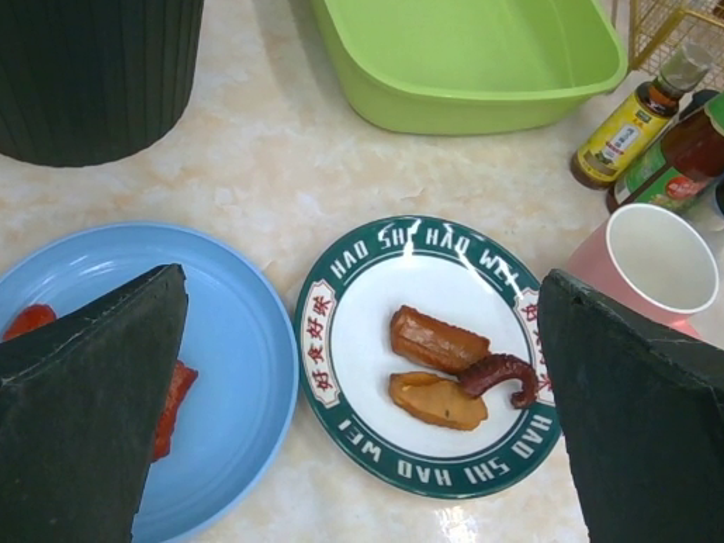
Work out how far left or right the green-rimmed plate at pixel 418,262 is from the claw.
A. 0.05 m left
B. 0.05 m right
-> B. 0.05 m right
Work out how far left or right the blue plate at pixel 235,345 is from the claw.
A. 0.08 m left
B. 0.08 m right
-> A. 0.08 m left
Work out how far left or right the pink cup at pixel 641,260 is from the claw.
A. 0.21 m left
B. 0.21 m right
-> B. 0.21 m right
How far does the blue plate at pixel 235,345 lie from the point of view of this shot?
A. 0.40 m
B. 0.83 m
-> A. 0.40 m
Estimate how far from the lens the pink cup at pixel 641,260 is.
A. 0.23 m
B. 0.84 m
C. 0.12 m
D. 0.44 m
-> D. 0.44 m
